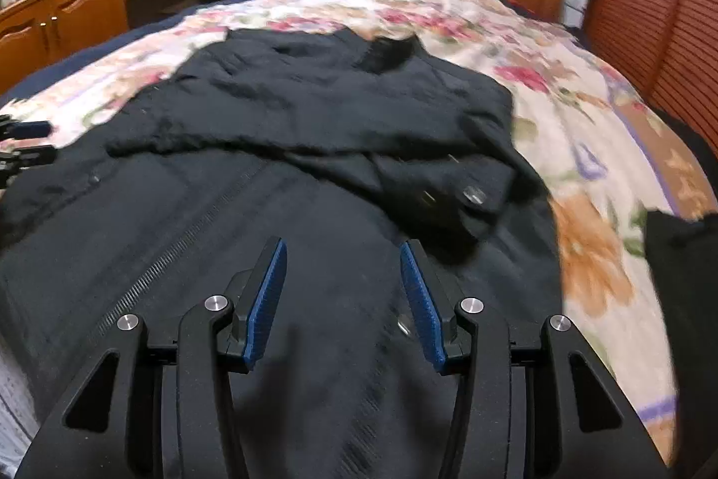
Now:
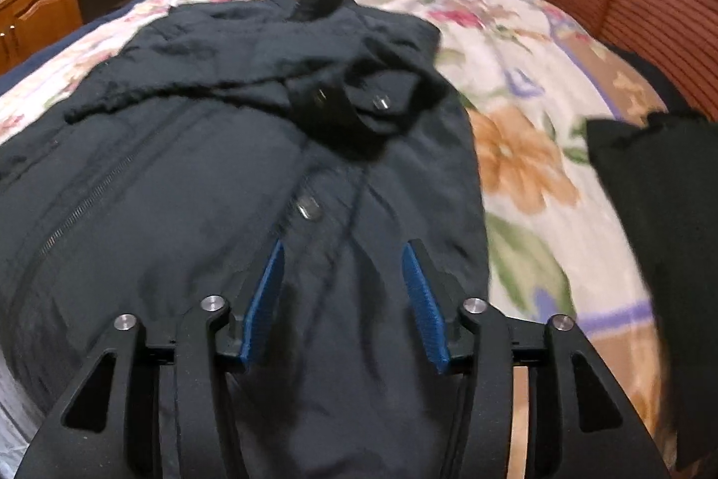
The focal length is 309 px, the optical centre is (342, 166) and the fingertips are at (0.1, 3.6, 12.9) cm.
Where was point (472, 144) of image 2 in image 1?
[558, 250]
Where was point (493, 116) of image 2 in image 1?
[566, 205]
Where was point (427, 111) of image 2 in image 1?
[514, 206]
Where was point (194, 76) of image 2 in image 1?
[265, 132]
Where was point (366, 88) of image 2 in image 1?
[458, 176]
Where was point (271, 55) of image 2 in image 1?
[356, 121]
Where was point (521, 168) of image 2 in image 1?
[589, 265]
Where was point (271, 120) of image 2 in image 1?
[357, 203]
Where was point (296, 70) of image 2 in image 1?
[386, 146]
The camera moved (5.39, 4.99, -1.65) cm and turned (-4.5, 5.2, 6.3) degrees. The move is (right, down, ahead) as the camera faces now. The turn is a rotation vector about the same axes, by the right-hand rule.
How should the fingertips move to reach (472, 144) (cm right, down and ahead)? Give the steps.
Match in image 1: (558, 250)
Lens distortion: too large to triangulate
Estimated depth ≈ 22.2 cm
Right of the camera ≈ 10.0 cm
Down from the camera ≈ -1.7 cm
From the fingertips = (right, down, depth) − fingertips = (10.0, -1.7, 22.2) − (0.1, 3.6, 12.9) = (9.9, -5.3, 9.3) cm
Would the fingertips close on that exact spot? no
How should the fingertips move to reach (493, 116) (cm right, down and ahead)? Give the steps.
Match in image 1: (566, 205)
Lens distortion: too large to triangulate
Estimated depth ≈ 31.0 cm
Right of the camera ≈ 16.8 cm
Down from the camera ≈ -5.5 cm
From the fingertips = (right, down, depth) − fingertips = (16.8, -5.5, 31.0) − (0.1, 3.6, 12.9) = (16.7, -9.1, 18.1) cm
Would the fingertips close on that exact spot? no
